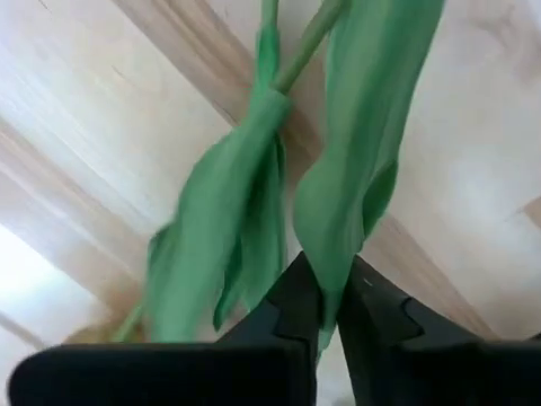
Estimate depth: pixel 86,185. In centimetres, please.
Approximately 13.1 centimetres.
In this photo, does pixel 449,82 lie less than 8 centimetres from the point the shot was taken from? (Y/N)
N
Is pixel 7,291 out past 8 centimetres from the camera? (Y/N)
Y
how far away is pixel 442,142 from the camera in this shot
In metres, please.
Around 0.115 metres.
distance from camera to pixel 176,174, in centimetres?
Pixel 176,174 sits about 12.7 centimetres away.
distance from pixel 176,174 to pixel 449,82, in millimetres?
Approximately 93 millimetres.
